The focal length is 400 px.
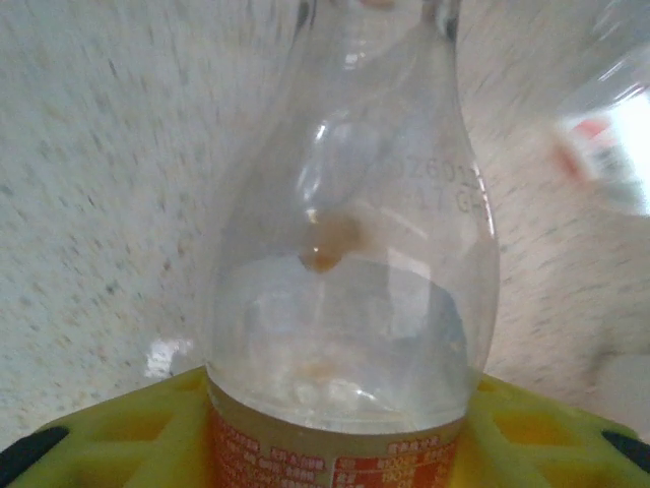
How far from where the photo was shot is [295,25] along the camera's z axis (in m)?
0.169

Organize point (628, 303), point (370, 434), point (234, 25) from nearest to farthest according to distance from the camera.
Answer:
point (370, 434)
point (234, 25)
point (628, 303)

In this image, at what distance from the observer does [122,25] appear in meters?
0.161

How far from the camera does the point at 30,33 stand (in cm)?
15.8

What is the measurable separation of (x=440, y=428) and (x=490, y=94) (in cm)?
16.5

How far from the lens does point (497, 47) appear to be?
0.588 ft

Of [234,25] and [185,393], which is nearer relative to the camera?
[185,393]

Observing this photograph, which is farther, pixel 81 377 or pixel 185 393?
pixel 81 377

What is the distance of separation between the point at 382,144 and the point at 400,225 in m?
0.039

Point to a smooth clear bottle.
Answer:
[346, 275]

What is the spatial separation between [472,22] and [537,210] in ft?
0.305

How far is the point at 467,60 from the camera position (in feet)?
0.585

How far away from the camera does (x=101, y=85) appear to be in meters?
0.164

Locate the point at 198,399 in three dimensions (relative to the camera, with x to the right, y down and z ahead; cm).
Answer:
(-2.3, 2.9, 7.3)

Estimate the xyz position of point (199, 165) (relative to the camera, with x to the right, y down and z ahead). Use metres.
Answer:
(-0.055, -0.034, 0.173)

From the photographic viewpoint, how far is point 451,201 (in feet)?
0.625

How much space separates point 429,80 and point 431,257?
0.271ft

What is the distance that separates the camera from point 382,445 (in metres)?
0.058
